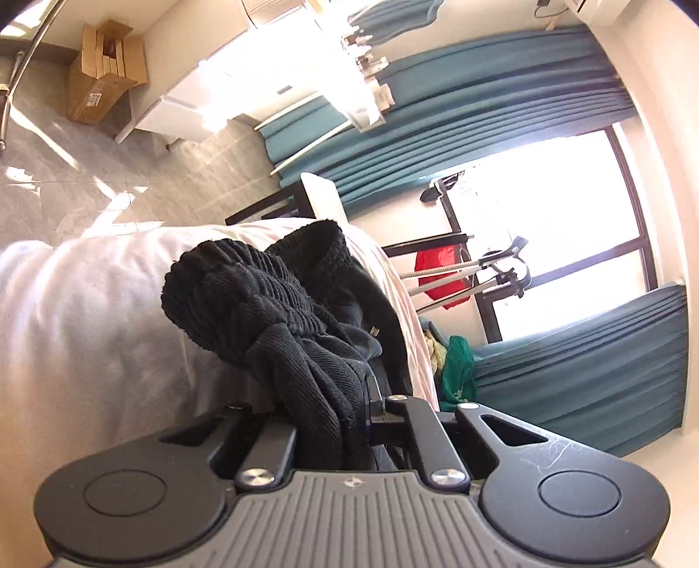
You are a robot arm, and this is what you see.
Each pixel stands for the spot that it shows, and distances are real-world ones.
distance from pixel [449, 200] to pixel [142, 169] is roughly 1.80 m
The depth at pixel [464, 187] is 2.06 m.
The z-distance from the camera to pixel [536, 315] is 2.06 m.
